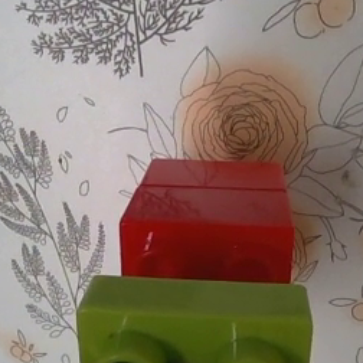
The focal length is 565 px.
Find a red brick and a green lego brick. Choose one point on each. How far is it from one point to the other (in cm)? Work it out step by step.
Red brick: pixel (208, 232), depth ≈ 10.6 cm
Green lego brick: pixel (195, 352), depth ≈ 7.8 cm
Gap in the image plane ≈ 1.5 cm
Depth gap = 10.6 - 7.8 = 2.8 cm
Total distance = sqrt(gap in the image plane^2 + depth gap^2) = sqrt(1.5^2 + 2.8^2) = 3.2 cm
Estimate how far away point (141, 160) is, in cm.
17.7
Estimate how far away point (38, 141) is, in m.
0.178
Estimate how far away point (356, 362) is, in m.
0.198
